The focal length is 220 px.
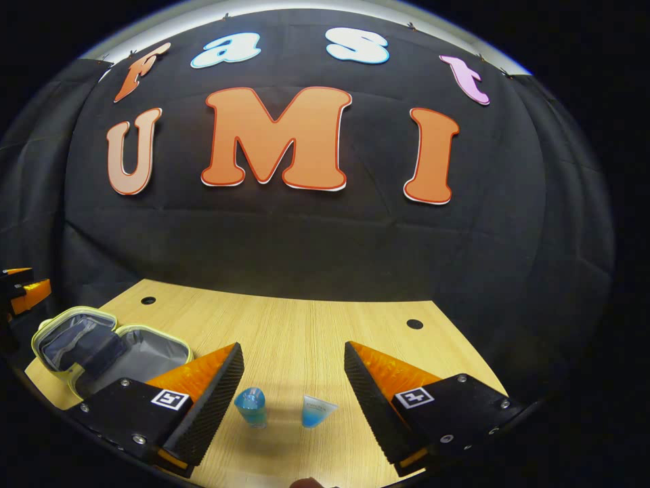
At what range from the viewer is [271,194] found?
49.5 centimetres

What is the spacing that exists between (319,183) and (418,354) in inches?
20.68

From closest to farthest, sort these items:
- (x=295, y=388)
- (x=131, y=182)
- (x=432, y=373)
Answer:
(x=295, y=388)
(x=432, y=373)
(x=131, y=182)

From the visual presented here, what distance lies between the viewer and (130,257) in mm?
534

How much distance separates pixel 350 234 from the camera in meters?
0.550

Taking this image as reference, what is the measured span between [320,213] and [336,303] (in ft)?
1.048

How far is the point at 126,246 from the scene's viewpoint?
514 millimetres

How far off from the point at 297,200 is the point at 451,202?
422mm

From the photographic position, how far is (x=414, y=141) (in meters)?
0.458

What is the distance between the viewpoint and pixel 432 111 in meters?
0.423

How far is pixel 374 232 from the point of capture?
55.2 cm

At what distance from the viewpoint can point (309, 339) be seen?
0.481 metres

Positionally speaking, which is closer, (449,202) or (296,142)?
(296,142)

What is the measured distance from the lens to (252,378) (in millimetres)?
334

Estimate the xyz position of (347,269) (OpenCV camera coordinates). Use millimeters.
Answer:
(64, 79, 599)

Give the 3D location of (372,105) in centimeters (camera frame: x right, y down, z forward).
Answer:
(13.1, -37.7, 41.8)

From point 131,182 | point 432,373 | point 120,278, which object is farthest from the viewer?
point 120,278

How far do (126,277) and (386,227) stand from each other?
92.9 cm

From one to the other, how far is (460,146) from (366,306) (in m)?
0.612

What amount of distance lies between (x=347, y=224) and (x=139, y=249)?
665 millimetres

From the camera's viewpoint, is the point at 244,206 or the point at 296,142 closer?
the point at 296,142

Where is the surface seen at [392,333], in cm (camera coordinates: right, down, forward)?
(18.9, 26.5, 52.3)

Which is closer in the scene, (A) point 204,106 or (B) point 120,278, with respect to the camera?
(A) point 204,106
